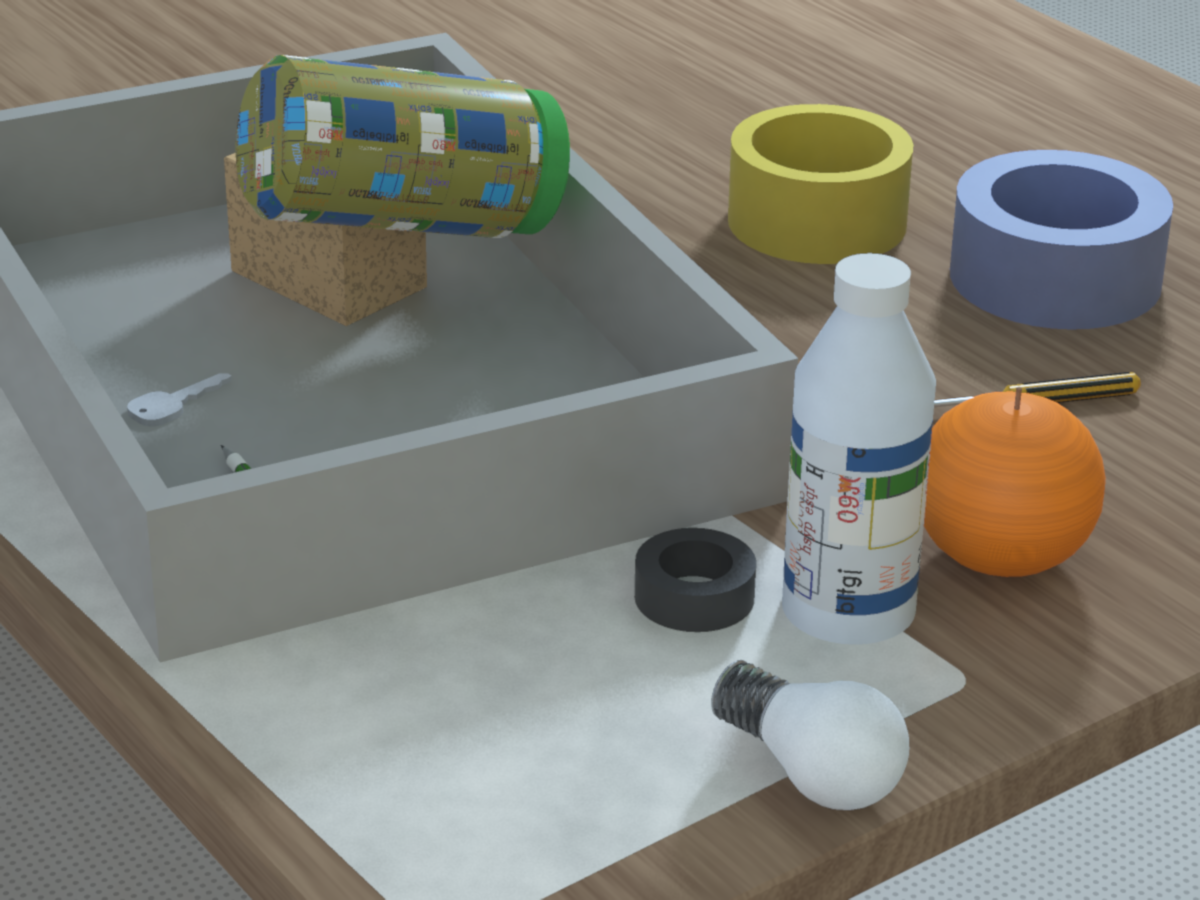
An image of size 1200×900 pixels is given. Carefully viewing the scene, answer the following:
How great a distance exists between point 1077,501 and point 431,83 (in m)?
0.376

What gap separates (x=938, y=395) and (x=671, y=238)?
20.7 centimetres

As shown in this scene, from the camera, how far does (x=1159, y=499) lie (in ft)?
4.118

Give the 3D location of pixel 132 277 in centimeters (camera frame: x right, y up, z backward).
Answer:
(-24.3, 9.0, -142.0)

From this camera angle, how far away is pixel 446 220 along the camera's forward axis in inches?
52.01

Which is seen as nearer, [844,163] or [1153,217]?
[1153,217]

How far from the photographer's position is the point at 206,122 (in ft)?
4.801

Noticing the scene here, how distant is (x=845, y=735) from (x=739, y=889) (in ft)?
0.231

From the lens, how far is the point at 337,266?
1.363m

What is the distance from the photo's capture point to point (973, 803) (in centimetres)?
108.1

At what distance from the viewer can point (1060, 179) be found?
4.757ft

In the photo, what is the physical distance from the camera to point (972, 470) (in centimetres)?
115.8

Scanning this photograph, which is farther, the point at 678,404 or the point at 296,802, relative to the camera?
the point at 678,404

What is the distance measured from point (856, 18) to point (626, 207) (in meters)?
0.453

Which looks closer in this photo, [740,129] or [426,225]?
[426,225]

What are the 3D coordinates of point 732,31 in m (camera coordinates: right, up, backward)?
(0.083, 0.263, -1.714)

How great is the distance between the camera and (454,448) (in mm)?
1151
